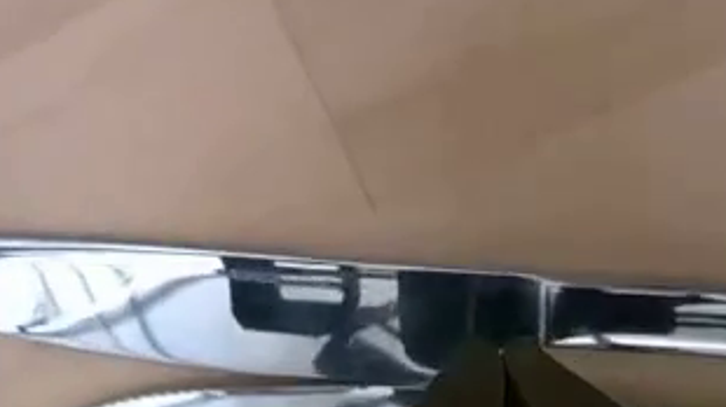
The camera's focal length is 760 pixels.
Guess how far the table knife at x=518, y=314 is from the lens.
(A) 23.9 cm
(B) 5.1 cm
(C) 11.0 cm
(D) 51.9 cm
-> C
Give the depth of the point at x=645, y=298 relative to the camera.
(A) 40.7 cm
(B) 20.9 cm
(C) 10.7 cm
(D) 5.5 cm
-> C
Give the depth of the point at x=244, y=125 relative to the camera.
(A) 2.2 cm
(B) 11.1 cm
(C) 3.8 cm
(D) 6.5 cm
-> B
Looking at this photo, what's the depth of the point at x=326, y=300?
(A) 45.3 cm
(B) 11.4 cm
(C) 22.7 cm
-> B
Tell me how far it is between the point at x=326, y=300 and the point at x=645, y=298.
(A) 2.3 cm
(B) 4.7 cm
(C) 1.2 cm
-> B
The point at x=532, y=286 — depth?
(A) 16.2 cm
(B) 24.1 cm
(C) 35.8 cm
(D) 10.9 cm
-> D
